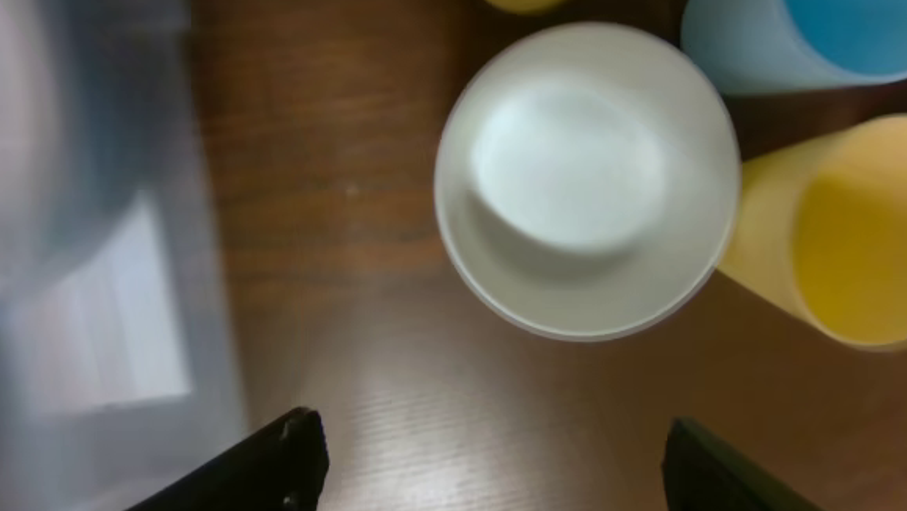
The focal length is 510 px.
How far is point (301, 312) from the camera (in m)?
0.24
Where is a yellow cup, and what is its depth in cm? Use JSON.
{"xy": [876, 224], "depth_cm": 19.8}
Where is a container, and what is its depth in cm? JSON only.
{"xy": [85, 303], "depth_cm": 22.6}
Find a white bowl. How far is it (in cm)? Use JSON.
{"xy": [586, 176], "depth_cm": 23.9}
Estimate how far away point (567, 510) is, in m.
0.27
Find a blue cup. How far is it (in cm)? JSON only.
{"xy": [843, 35], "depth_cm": 18.3}
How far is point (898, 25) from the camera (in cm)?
17.3
